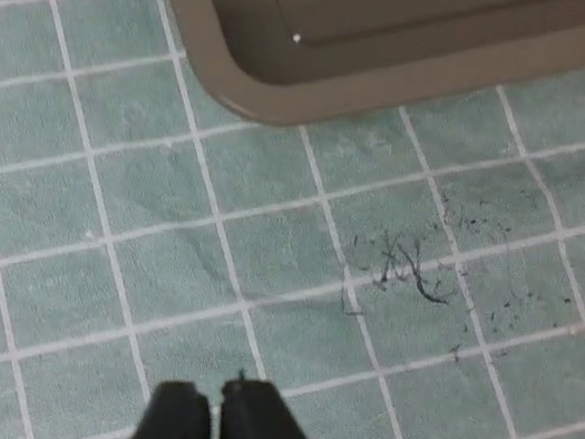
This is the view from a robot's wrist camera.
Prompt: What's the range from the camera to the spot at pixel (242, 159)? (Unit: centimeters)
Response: 44.0 centimeters.

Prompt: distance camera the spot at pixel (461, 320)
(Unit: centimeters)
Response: 43.9 centimeters.

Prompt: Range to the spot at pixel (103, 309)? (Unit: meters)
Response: 0.409 meters.

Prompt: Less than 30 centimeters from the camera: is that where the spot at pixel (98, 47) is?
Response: No.

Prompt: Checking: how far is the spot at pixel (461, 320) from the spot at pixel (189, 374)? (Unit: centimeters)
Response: 11.9 centimeters.

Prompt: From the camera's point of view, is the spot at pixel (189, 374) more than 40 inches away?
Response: No.

